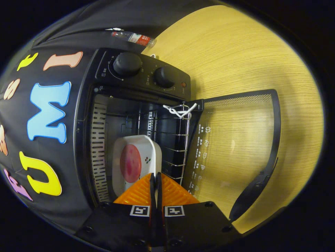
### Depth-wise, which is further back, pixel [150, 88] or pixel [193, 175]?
Pixel [193, 175]

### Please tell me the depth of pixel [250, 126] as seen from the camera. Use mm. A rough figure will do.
Around 134 millimeters

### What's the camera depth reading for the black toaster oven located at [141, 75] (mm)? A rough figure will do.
Around 138 millimeters

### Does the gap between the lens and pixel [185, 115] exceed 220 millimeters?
No

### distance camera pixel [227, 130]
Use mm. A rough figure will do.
Around 163 millimeters

